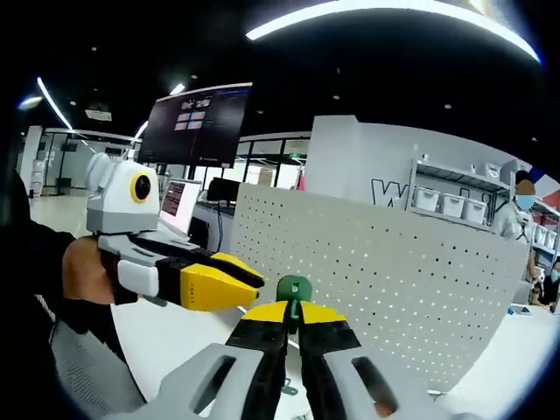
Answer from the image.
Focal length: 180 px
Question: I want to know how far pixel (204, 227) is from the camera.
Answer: 2.40 meters

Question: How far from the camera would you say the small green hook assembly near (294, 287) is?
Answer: 0.12 meters

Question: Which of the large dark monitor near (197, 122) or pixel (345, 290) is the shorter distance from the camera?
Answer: Pixel (345, 290)

